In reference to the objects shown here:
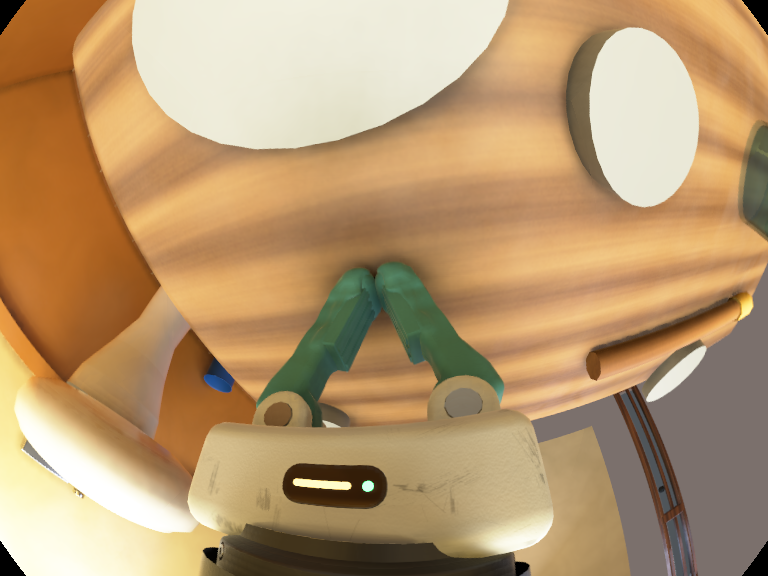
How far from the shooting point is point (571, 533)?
1.58 m

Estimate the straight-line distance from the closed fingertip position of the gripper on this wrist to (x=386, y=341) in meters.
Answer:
0.04

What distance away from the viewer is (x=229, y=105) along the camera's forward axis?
0.06 meters

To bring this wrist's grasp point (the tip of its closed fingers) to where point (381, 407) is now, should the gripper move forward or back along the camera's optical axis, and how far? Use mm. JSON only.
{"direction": "forward", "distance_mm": 70}

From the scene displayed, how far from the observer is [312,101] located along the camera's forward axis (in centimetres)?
6.6

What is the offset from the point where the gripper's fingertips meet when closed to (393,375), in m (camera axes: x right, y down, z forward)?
(0.008, 0.056, 0.043)

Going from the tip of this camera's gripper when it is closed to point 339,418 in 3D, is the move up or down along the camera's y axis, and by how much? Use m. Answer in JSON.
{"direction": "down", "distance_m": 0.100}

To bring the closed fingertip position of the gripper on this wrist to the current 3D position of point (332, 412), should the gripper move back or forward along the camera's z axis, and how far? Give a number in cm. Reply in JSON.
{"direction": "forward", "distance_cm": 6.7}

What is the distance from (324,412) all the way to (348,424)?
26mm

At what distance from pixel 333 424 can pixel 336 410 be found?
1.2cm

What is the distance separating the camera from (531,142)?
83 mm

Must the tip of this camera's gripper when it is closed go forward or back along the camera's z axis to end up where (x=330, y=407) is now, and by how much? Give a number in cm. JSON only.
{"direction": "forward", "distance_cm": 6.9}

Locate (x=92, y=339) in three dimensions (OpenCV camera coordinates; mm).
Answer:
(-1326, 234, 739)

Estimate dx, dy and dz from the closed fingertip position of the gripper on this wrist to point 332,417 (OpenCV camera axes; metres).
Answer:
(-0.036, 0.097, 0.064)

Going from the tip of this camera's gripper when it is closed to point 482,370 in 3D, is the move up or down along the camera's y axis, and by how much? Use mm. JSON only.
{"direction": "down", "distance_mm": 24}

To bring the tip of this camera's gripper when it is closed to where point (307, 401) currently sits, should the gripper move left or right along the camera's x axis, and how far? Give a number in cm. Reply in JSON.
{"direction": "left", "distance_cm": 2.1}

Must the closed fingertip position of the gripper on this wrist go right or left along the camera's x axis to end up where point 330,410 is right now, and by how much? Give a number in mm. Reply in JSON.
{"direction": "left", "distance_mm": 38}

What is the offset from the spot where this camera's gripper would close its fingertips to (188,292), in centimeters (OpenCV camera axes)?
(-10.8, 0.4, 0.6)

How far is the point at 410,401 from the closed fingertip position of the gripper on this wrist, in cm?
10.7

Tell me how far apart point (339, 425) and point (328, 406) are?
17 millimetres
